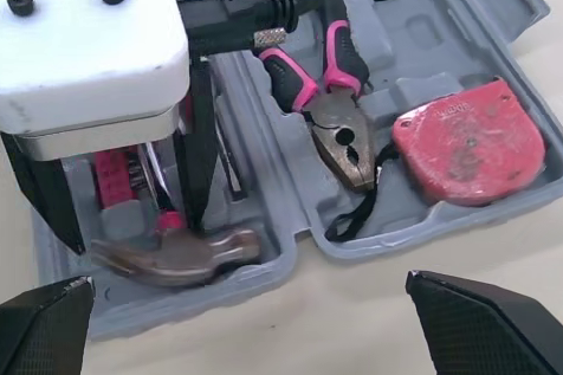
Edge to edge, how wide is the red tape measure? (in cm)
Answer: roughly 6cm
What's the distance between the pink-handled pliers and the red tape measure? (in cm)
Answer: roughly 7cm
The red tape measure — depth? (in cm)
Answer: roughly 21cm
